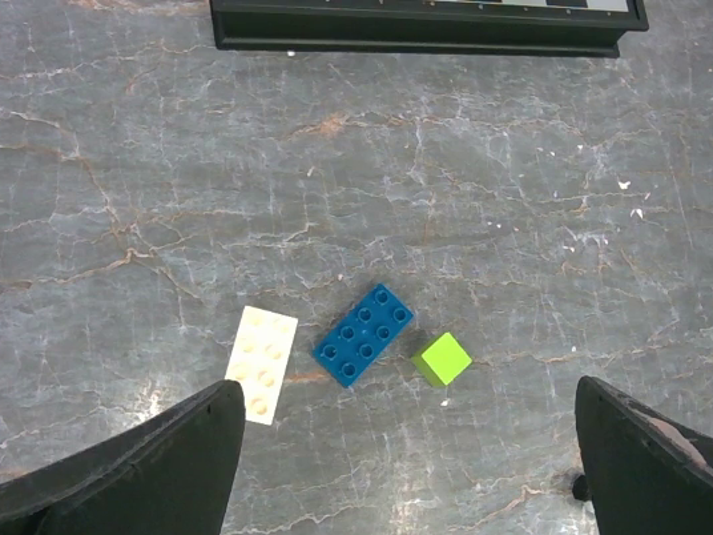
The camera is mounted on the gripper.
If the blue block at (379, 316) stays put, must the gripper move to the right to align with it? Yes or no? no
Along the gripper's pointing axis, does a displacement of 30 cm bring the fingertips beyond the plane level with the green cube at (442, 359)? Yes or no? yes
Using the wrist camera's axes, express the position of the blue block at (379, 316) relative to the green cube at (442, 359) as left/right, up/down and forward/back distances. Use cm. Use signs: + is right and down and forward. -3.9, -2.7, 0.7
